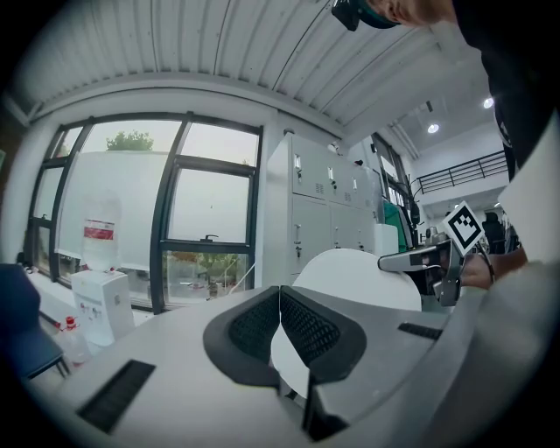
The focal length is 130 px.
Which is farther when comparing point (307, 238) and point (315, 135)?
point (315, 135)

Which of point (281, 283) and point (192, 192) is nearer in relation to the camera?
point (281, 283)

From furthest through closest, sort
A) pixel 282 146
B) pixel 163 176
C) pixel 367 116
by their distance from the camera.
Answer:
pixel 367 116, pixel 163 176, pixel 282 146

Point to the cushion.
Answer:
(358, 276)

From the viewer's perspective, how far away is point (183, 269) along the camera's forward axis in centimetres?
113.2

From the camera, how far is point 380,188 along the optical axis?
1.336 metres

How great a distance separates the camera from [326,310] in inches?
2.45

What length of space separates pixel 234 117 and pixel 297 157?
4.335ft

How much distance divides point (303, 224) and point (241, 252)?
0.820m

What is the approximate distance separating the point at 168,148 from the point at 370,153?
11.598 feet

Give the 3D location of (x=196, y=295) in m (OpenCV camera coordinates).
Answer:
(-0.863, 0.777, 1.151)

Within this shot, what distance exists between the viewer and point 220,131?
145.6 centimetres

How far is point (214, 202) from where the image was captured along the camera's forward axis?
4.245 ft

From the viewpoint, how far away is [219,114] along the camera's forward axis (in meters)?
1.347

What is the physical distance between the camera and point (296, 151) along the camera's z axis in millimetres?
834

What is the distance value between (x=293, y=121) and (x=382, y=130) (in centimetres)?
487.6

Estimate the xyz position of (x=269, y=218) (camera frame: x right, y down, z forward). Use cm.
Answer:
(-7.6, -2.4, 101.7)

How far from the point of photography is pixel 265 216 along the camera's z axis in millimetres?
1098
